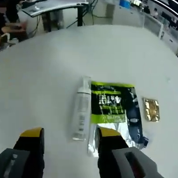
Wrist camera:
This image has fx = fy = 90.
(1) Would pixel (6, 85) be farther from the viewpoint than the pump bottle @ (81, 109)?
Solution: yes
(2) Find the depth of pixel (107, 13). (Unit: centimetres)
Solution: 248 centimetres
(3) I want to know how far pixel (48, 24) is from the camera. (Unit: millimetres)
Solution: 1264 millimetres
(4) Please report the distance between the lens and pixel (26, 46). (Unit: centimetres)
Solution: 28 centimetres
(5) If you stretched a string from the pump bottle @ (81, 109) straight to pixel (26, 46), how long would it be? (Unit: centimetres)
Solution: 32 centimetres
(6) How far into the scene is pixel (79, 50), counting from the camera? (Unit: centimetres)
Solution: 28 centimetres
